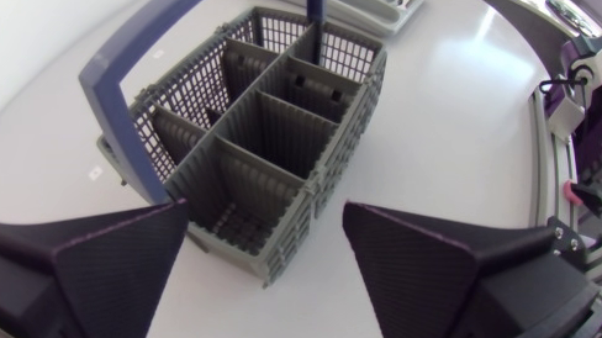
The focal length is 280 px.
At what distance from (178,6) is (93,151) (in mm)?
305

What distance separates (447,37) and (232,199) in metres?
0.502

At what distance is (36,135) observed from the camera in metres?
0.300

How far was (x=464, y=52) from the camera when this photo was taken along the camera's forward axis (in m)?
0.439

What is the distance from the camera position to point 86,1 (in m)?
0.403

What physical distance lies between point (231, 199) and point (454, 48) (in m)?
0.479

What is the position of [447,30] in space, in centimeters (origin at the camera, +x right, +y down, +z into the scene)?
(31.6, -27.5, 47.6)

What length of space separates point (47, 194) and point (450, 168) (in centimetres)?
51.9

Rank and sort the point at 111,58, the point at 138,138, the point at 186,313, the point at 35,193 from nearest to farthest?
the point at 111,58, the point at 138,138, the point at 186,313, the point at 35,193

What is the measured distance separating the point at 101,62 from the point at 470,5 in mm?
839

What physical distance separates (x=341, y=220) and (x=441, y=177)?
0.443 ft

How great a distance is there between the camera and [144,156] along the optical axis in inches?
4.66

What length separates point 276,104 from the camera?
0.213 meters

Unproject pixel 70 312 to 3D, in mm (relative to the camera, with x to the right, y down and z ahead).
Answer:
(-44, 31, 36)

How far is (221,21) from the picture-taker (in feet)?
1.468

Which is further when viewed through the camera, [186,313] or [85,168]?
[85,168]

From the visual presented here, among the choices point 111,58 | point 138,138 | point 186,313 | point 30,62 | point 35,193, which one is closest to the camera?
point 111,58

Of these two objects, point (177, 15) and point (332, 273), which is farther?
point (332, 273)

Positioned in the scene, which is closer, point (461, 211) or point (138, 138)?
point (138, 138)

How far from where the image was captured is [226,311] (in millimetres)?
223

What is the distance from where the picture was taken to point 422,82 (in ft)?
1.260

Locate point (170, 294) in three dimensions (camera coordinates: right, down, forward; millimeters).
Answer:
(-117, 122, 224)

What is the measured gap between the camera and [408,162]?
12.25 inches
